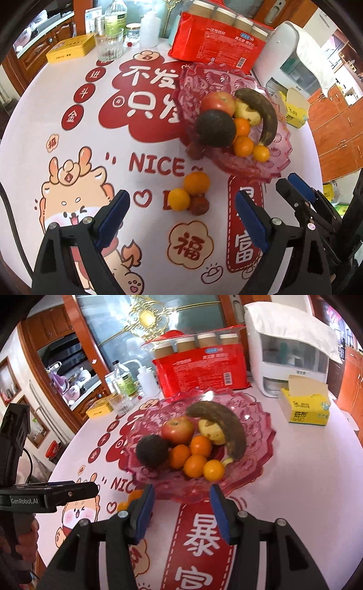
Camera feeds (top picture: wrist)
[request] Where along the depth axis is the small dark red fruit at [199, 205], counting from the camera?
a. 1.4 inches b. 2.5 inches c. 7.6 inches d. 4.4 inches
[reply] c
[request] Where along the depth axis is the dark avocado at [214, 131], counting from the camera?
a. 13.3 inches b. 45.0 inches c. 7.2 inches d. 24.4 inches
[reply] c
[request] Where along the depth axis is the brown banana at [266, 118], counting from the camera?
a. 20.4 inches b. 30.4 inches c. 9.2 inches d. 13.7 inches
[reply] c
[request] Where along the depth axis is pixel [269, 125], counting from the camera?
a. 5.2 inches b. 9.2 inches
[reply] b
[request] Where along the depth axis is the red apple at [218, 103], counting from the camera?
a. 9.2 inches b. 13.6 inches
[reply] a
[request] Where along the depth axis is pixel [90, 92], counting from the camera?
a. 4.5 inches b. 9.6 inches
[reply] b
